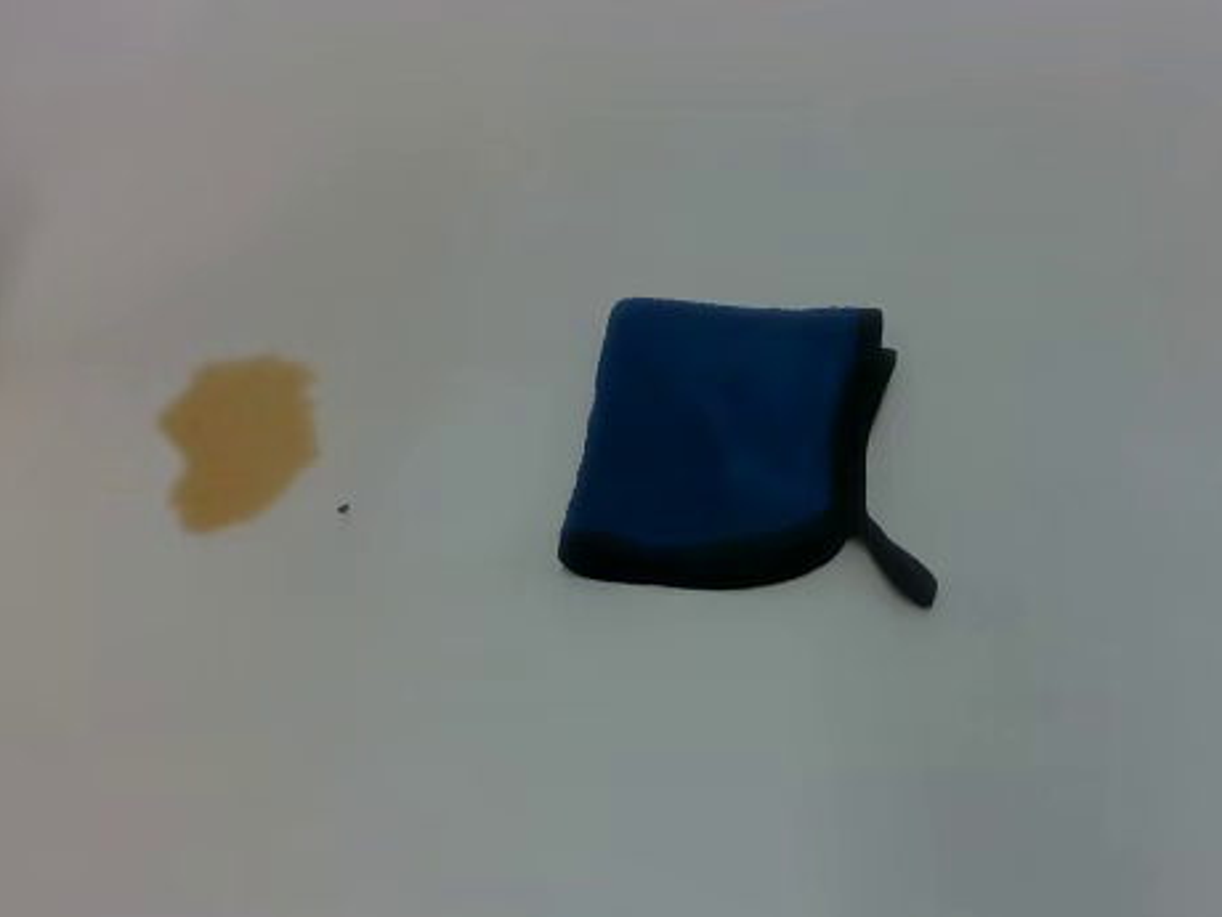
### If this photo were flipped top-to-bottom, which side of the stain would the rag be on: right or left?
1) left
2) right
2

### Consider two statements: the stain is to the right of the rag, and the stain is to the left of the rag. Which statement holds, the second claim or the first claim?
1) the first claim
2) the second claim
2

